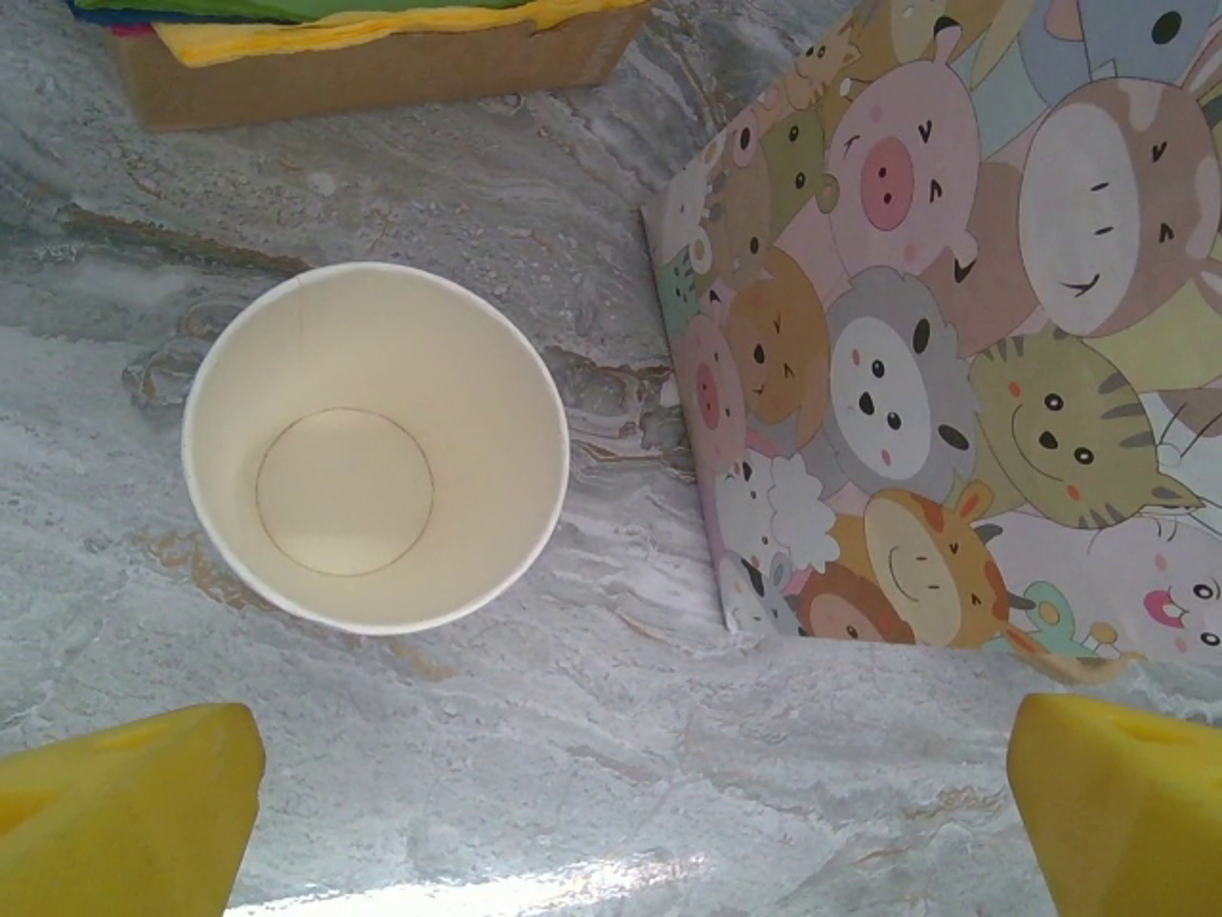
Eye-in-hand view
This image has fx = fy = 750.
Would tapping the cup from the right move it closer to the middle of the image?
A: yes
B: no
B: no
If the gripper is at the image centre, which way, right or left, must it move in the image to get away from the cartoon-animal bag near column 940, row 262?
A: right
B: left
B: left
